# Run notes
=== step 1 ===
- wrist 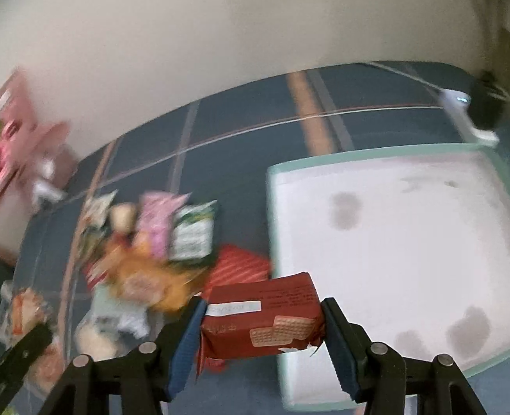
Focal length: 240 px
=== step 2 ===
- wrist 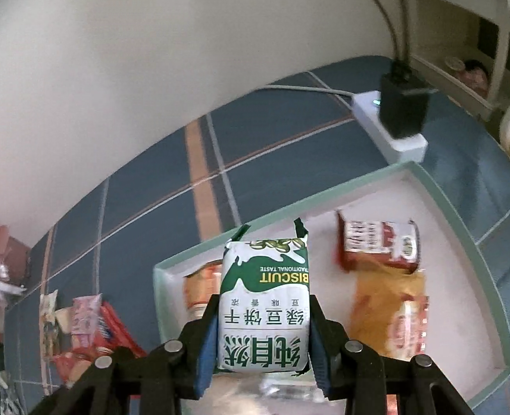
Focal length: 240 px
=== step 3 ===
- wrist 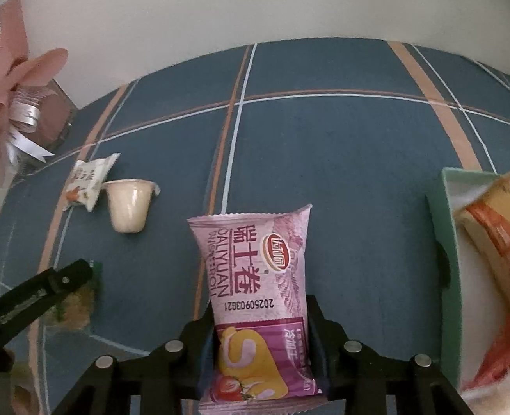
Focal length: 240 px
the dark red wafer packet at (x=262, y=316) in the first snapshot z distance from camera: 9.1 cm
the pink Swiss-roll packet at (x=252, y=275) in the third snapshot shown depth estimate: 9.3 cm
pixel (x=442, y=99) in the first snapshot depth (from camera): 27.7 cm
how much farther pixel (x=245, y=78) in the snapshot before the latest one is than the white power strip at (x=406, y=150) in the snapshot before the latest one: 16.6 cm
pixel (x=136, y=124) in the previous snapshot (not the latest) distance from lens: 37.8 cm
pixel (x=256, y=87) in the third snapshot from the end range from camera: 41.4 cm
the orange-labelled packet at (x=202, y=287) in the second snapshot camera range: 18.5 cm
